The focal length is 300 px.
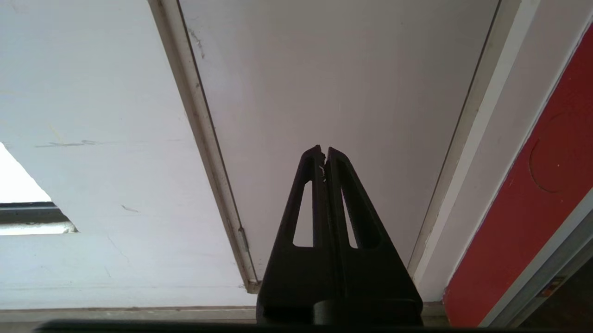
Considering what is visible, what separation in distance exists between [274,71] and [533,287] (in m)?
0.674

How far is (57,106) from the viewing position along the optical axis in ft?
1.817

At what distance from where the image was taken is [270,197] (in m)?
0.756

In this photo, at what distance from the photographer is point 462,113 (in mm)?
600

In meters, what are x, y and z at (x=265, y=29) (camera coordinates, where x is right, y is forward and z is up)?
(-0.054, 0.492, 0.227)

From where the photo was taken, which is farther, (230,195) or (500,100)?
(230,195)

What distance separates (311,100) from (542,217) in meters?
0.482

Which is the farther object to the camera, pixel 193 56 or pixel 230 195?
pixel 230 195

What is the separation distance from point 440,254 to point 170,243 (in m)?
0.766

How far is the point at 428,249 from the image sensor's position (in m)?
0.866

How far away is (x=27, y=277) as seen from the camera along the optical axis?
978 millimetres

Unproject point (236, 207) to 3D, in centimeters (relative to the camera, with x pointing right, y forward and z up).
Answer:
(-16.0, 78.0, -10.2)

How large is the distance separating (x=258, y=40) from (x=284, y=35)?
1.72 inches

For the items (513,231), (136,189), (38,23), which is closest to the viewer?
(38,23)

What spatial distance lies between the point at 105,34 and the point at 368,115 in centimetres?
47.2

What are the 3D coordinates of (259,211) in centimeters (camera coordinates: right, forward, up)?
(-10.2, 79.1, -11.3)

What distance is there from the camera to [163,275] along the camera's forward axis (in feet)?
3.136

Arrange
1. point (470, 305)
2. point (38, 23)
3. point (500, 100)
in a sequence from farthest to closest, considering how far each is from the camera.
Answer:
point (470, 305), point (500, 100), point (38, 23)

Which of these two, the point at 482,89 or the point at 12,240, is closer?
the point at 482,89

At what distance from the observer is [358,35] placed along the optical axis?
498mm

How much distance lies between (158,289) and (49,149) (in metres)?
0.602

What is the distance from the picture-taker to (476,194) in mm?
696

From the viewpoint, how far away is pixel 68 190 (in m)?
0.703
